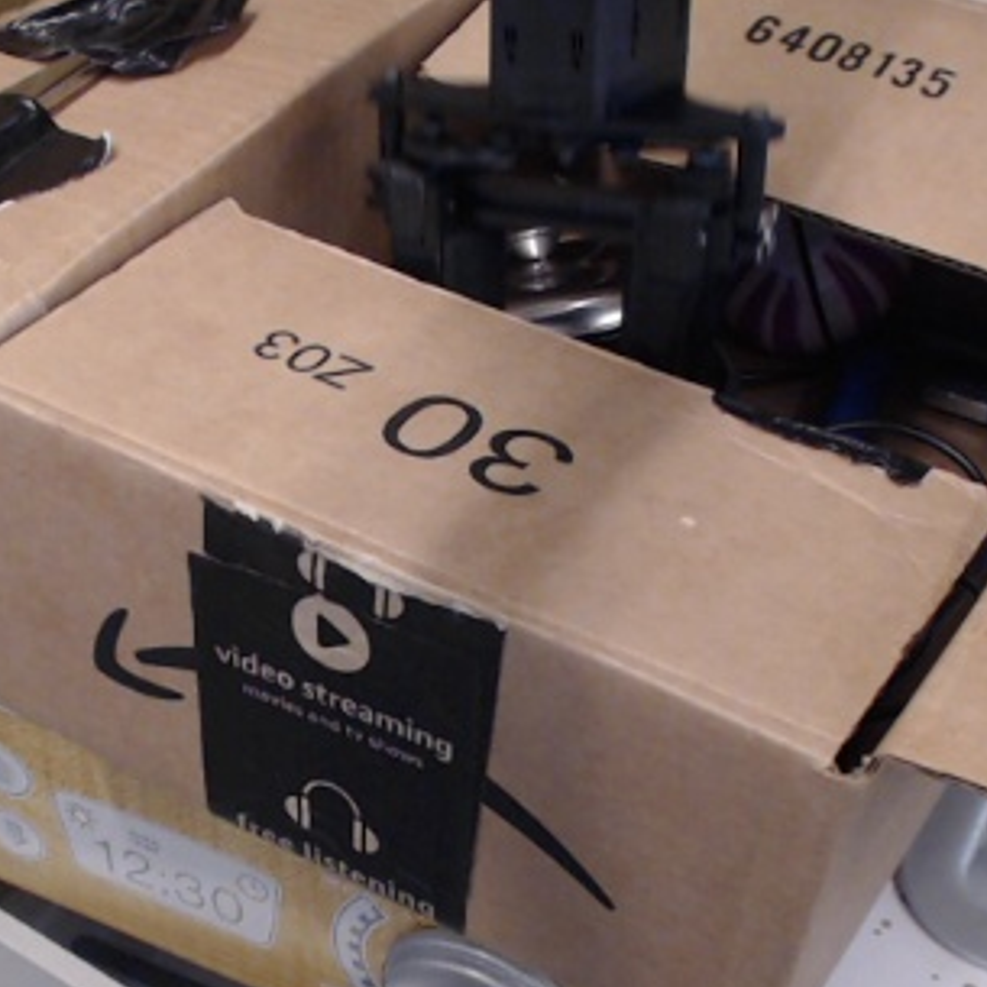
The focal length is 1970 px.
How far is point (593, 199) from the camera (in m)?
0.448
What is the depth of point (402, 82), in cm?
47.0
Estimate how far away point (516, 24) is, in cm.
43.3
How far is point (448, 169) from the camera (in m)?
0.469
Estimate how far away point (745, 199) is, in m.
0.431
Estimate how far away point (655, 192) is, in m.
0.447
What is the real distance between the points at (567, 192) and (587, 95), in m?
0.025
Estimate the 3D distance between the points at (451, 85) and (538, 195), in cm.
3.7
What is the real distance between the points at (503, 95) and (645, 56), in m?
0.033
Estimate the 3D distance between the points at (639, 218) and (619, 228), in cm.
0.6
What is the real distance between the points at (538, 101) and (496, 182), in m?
0.026
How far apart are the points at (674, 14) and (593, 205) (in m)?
0.048
